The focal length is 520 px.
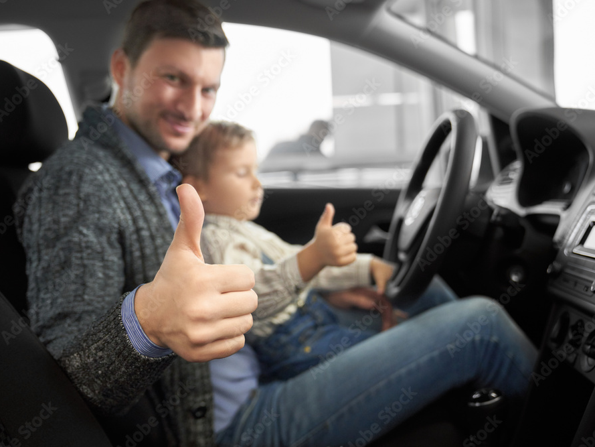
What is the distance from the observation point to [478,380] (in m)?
0.89

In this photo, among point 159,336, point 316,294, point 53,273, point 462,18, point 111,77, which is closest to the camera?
point 159,336

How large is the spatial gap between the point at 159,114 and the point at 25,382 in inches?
16.9

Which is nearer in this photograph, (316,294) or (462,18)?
(316,294)

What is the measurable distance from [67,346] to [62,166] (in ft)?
0.87

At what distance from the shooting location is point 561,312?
3.01 ft

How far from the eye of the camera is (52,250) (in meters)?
0.67

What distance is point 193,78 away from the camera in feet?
2.56

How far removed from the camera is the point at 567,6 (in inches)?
59.0

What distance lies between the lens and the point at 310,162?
2.15 metres

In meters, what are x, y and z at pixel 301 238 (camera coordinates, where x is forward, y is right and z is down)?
(1.59, 0.01, 0.05)

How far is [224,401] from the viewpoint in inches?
33.1

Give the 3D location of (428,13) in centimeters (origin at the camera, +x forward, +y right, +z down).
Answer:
(388, 98, -158)

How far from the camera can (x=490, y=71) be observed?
45.8 inches

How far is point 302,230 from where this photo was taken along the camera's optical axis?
1.61 m

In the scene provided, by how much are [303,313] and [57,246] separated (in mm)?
530

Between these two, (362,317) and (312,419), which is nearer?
(312,419)

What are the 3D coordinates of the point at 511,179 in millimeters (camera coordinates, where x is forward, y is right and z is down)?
(1283, 531, -108)

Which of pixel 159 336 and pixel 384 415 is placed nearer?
pixel 159 336

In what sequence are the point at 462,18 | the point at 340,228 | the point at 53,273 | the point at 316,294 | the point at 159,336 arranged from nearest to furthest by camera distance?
1. the point at 159,336
2. the point at 53,273
3. the point at 340,228
4. the point at 316,294
5. the point at 462,18

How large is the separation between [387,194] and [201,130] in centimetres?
93

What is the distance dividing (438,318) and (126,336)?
560 mm

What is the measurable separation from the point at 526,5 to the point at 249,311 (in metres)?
2.55
